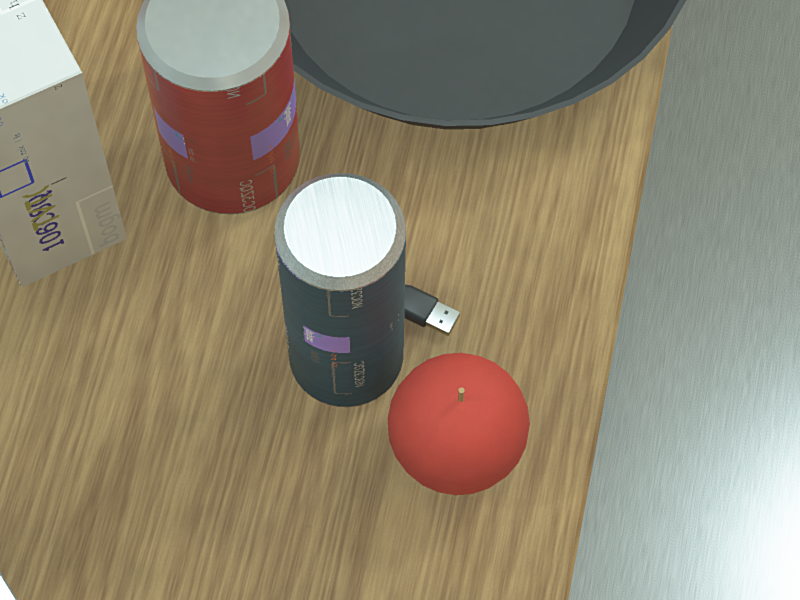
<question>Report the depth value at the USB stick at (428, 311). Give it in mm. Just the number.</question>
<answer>900</answer>
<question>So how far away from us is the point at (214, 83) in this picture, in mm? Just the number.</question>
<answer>821</answer>
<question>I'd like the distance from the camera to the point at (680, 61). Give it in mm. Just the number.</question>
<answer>2057</answer>
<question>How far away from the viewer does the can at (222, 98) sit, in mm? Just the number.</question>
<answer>828</answer>
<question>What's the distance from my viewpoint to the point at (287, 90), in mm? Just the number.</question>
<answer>863</answer>
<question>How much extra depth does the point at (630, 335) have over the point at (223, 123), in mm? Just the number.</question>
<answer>1075</answer>
